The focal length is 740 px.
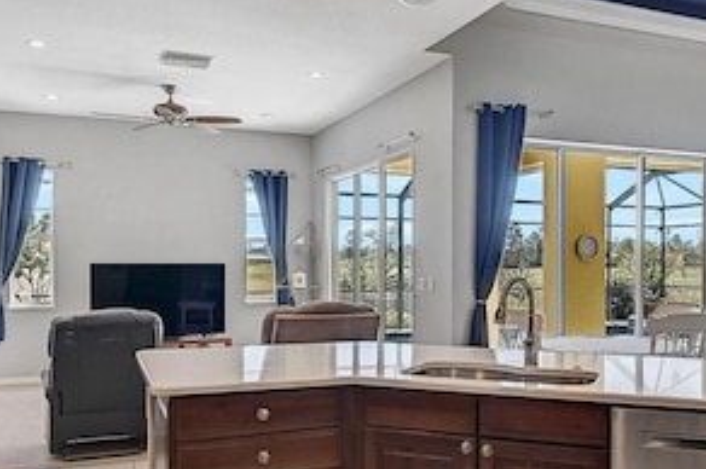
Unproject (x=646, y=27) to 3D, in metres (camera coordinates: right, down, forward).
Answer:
(2.32, -1.62, 5.68)

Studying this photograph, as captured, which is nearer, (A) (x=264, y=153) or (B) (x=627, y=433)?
(B) (x=627, y=433)

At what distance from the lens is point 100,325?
5204 millimetres

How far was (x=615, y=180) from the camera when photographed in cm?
609

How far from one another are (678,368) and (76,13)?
4.18 meters

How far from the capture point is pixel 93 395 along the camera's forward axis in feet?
17.0

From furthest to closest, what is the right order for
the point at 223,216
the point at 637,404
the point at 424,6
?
1. the point at 223,216
2. the point at 424,6
3. the point at 637,404

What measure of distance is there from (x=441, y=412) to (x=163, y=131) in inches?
278

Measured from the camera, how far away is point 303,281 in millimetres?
9149

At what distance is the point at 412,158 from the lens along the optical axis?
20.4 feet

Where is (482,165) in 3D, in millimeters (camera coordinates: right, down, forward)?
(988, -512, 5500)

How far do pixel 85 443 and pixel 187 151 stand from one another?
4359mm

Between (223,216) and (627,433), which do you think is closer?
(627,433)

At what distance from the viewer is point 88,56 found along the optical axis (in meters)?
6.00

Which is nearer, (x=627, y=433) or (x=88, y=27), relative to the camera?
(x=627, y=433)

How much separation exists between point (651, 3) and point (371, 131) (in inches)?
111

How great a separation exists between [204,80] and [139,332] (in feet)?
8.13

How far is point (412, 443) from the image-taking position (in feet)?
8.69

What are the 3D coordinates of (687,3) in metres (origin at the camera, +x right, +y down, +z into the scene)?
(2.62, -1.80, 5.62)

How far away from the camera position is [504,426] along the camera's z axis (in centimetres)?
250

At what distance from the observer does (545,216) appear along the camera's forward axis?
5895mm

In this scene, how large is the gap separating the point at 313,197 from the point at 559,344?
15.3ft

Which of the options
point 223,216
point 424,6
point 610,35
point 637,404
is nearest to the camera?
point 637,404
